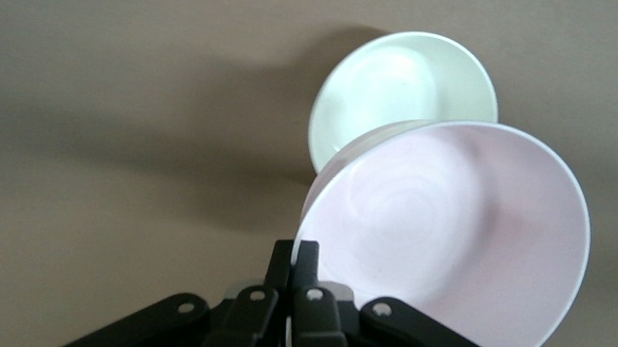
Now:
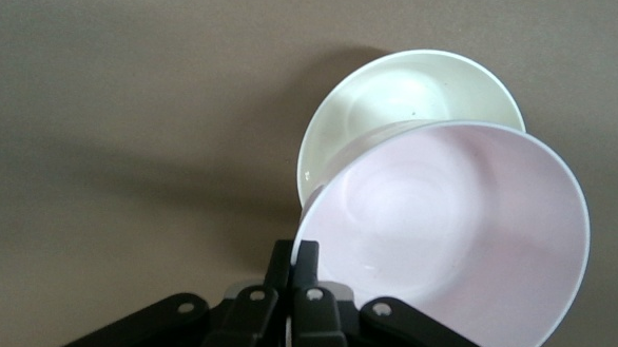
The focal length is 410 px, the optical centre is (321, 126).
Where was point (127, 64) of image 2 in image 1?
[158, 38]
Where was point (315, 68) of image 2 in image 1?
[321, 43]
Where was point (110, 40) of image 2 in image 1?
[143, 16]
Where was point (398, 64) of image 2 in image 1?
[392, 43]
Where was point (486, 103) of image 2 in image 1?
[465, 77]
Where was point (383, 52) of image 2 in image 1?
[379, 31]
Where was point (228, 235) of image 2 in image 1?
[243, 186]
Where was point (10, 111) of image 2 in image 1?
[55, 77]
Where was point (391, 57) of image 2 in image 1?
[387, 38]
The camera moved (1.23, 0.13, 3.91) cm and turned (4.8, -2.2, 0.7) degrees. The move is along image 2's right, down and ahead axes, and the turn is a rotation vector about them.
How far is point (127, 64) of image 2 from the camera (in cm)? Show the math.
Match in image 1: (158, 38)
Lens distortion: small
With the camera's turn undone = (158, 38) rotated by (-4.8, 2.2, -0.7) degrees = (177, 76)
Shift in x = 177 - 127 = 50 px
Pixels from centre = 177 - 321 = -144 px
Depth = (focal length * move right - pixels from centre * move ahead) / shift = (410 * 1.23 - (-144) * 3.91) / 50 = (504.3 - (-563.04)) / 50 = 1067.34 / 50 = 21.3 cm
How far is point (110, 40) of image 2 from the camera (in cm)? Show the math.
Match in image 1: (143, 16)
Lens distortion: small
With the camera's turn undone = (143, 16) rotated by (-4.8, 2.2, -0.7) degrees = (163, 55)
Shift in x = 163 - 110 = 53 px
Pixels from centre = 163 - 321 = -158 px
Depth = (focal length * move right - pixels from centre * move ahead) / shift = (410 * 1.23 - (-158) * 3.91) / 53 = (504.3 - (-617.78)) / 53 = 1122.08 / 53 = 21.2 cm
